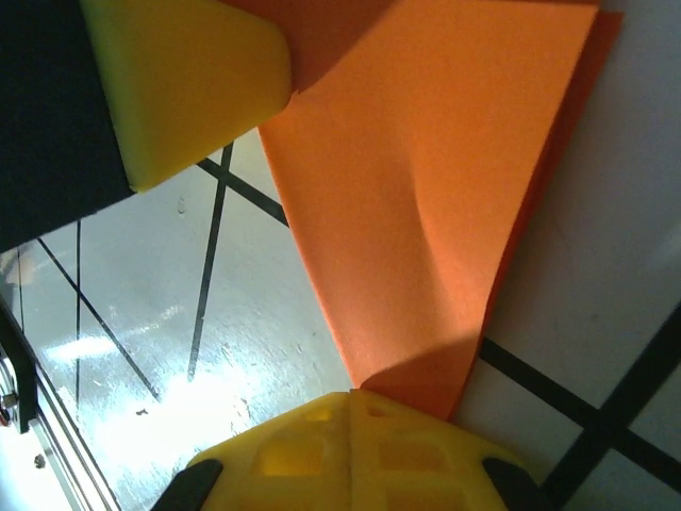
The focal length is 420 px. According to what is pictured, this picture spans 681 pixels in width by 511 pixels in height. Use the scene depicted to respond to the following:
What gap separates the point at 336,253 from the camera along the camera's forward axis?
9.0 cm

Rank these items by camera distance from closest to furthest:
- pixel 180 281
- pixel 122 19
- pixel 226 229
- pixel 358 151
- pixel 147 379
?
pixel 122 19 < pixel 358 151 < pixel 226 229 < pixel 180 281 < pixel 147 379

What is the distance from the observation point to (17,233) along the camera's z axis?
0.239 feet

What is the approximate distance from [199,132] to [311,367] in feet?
0.20

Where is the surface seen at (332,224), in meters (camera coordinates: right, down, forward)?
(-0.002, -0.008, 0.090)

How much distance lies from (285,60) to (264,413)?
0.301 feet

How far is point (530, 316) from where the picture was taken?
0.220ft

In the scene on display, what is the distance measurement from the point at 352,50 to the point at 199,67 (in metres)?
0.03

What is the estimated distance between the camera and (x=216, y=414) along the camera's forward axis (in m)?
0.14

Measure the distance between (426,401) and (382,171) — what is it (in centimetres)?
4.5

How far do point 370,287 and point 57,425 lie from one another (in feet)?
0.97

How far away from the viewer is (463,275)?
72 millimetres

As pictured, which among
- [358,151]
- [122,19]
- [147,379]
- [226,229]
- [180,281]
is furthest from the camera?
[147,379]

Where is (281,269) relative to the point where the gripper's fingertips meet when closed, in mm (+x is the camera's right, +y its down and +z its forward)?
(-17, -32, 11)

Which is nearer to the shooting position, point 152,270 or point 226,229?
point 226,229

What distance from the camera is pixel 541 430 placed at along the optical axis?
6.9 cm

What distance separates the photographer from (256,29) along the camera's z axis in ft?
0.26

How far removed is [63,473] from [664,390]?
355mm

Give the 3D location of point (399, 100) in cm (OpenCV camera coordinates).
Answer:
(1.0, -2.8, 7.4)

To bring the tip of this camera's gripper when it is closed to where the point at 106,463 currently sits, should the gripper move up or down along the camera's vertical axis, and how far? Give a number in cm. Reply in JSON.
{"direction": "down", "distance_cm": 7.5}

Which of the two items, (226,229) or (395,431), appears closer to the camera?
(395,431)

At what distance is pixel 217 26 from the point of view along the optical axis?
0.235ft

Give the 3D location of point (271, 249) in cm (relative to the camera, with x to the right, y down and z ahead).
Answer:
(-1.7, -0.3, 10.6)

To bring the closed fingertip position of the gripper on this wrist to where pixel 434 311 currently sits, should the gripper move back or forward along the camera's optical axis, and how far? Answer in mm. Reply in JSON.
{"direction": "back", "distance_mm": 17}

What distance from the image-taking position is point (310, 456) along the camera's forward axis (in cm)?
7.2

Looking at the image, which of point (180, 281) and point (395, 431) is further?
point (180, 281)

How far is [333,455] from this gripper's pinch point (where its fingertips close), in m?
0.03
